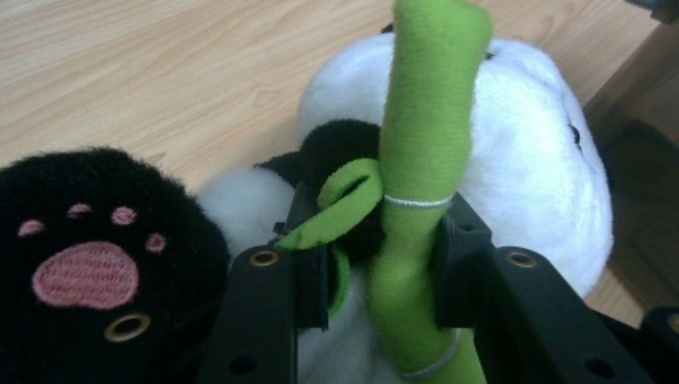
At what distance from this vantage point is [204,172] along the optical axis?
203mm

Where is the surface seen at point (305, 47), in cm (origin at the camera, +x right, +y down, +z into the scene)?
(-2.6, -10.9, 26.0)

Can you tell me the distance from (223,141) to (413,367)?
0.574ft

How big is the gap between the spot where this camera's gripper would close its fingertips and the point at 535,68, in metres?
0.073

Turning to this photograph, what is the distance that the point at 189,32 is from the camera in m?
0.254

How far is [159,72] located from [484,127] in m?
0.221

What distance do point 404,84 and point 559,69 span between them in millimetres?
284

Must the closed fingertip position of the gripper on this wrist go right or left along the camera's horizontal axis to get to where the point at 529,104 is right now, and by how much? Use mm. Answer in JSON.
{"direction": "right", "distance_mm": 43}

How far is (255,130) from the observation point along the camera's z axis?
0.723 feet

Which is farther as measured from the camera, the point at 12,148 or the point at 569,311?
the point at 12,148

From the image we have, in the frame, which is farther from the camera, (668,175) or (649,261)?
(649,261)

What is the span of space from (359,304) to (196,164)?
0.509ft

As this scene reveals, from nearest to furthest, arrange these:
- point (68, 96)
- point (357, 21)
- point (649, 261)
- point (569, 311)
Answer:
point (569, 311)
point (649, 261)
point (68, 96)
point (357, 21)

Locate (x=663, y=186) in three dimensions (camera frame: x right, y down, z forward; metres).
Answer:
(0.157, -0.003, 0.167)

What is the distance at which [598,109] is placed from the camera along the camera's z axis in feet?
0.598

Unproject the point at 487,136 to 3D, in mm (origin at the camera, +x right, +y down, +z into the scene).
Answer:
(43, -16, 101)

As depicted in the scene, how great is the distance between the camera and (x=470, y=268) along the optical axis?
7.6 centimetres

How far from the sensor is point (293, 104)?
233mm

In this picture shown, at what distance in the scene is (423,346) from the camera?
0.269 ft

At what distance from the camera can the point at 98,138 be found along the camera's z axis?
0.677 feet

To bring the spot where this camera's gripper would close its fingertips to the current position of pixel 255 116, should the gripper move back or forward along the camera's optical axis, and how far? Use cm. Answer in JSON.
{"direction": "forward", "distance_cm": 11.2}

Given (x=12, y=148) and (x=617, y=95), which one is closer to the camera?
(x=617, y=95)

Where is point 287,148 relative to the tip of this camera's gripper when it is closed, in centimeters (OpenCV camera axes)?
(-4.2, -3.5, 10.4)

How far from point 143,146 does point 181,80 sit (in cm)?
5.6

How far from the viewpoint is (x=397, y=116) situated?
0.223 ft

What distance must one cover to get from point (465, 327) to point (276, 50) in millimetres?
234

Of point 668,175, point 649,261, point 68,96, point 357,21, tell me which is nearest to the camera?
point 668,175
